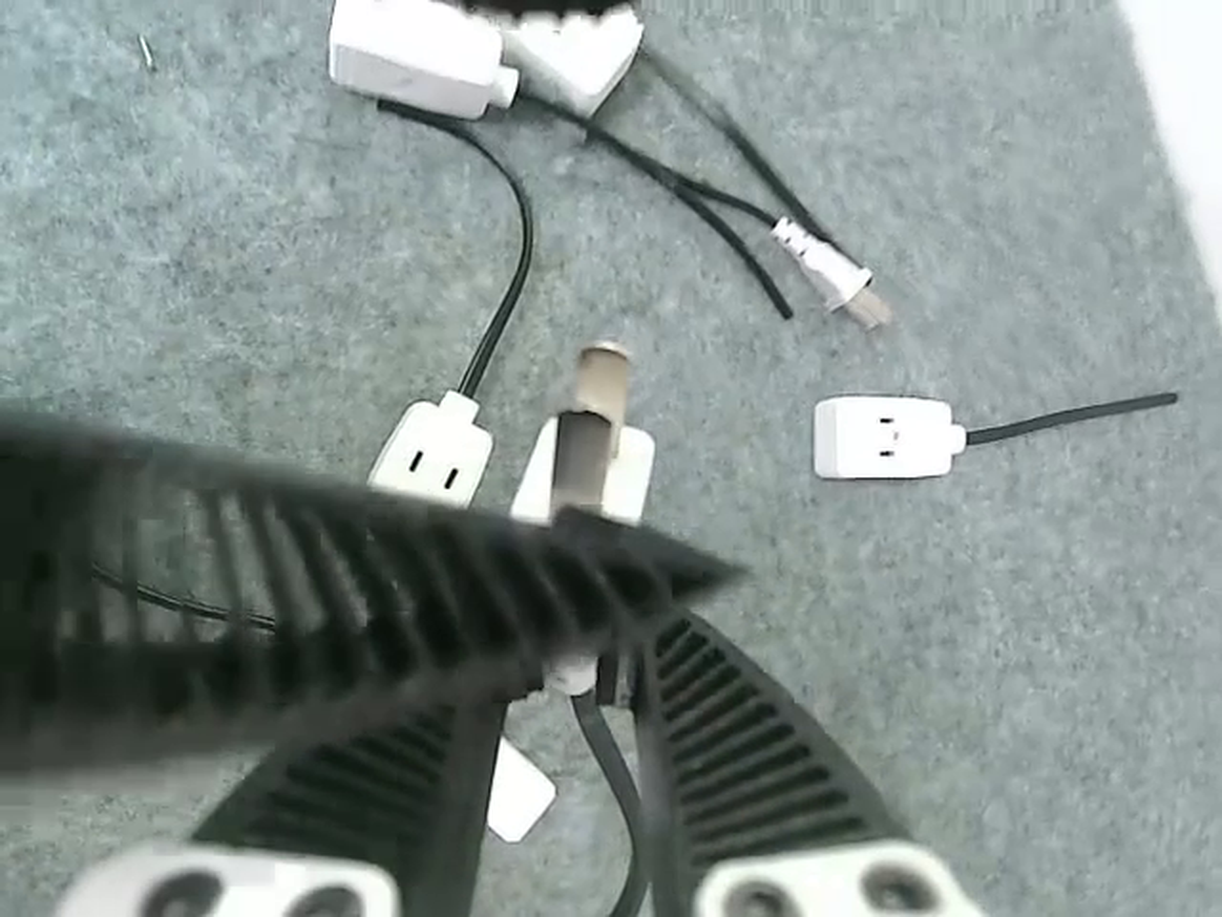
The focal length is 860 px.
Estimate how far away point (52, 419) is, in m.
0.248
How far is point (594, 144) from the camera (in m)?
0.303
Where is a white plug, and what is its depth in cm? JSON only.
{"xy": [867, 438], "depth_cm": 31.3}
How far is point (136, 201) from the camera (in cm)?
25.7
